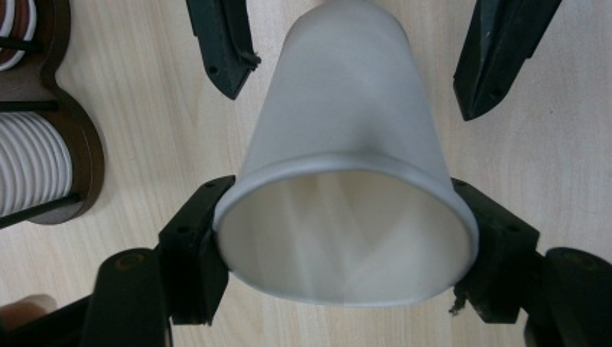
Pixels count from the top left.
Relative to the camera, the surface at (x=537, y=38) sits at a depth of 0.080m.
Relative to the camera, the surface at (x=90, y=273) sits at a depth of 0.254m.
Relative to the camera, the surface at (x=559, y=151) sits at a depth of 0.165m.
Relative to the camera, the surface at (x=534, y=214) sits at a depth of 0.174m.
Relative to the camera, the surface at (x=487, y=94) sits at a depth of 0.093m.
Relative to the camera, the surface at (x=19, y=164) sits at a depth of 0.186m.
